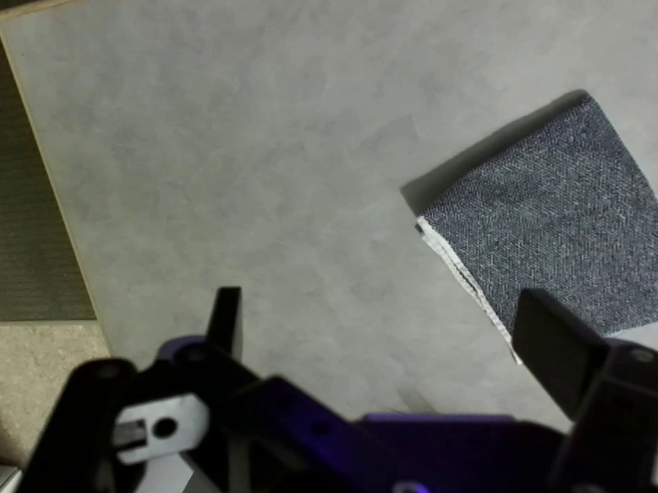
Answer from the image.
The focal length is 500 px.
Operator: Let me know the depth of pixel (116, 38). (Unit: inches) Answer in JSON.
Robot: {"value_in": 23.4}
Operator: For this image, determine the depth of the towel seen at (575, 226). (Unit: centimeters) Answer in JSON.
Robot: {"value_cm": 56.4}
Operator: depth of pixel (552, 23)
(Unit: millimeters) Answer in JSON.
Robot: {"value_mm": 522}
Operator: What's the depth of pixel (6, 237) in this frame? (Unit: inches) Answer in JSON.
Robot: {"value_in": 63.8}
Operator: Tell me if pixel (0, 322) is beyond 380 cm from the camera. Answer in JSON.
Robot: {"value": false}
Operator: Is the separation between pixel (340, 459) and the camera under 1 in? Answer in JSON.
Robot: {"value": false}
